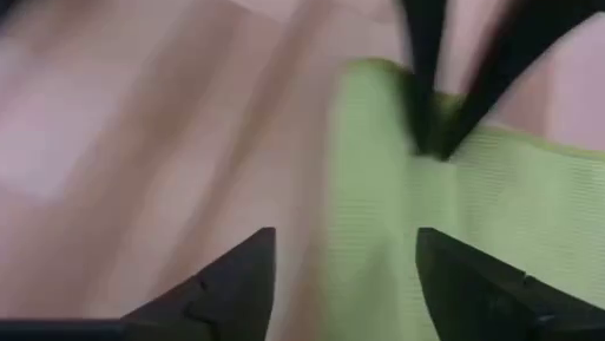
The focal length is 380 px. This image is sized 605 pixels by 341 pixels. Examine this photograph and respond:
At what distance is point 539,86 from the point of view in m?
0.19

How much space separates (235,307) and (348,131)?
10.9 centimetres

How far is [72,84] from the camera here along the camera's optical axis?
14.9 cm

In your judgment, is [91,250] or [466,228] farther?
[466,228]

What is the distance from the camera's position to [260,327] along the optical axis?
8.4 cm

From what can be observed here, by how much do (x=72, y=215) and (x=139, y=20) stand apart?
0.282 ft

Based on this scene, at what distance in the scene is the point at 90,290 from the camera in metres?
0.12

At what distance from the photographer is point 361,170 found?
0.16m

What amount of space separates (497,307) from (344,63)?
13.1cm

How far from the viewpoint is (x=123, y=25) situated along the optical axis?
162 millimetres

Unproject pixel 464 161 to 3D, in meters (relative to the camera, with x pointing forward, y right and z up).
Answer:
(0.167, 0.071, 0.004)

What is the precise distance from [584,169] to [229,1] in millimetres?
184

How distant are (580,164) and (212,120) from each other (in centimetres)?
17.1

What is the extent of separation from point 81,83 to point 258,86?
6.8 cm

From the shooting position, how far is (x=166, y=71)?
0.518 ft

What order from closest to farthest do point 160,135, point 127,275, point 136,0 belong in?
point 127,275 < point 160,135 < point 136,0

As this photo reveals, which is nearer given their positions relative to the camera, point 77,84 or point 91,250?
point 91,250

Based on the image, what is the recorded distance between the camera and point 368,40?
0.18 m

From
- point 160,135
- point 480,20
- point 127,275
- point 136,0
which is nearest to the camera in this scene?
point 127,275

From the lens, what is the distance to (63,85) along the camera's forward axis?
0.485 feet

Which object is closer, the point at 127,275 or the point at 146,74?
the point at 127,275

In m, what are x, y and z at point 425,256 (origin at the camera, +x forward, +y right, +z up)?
(0.099, 0.032, -0.023)

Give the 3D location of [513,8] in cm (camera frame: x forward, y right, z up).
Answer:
(12.1, 6.8, 5.2)
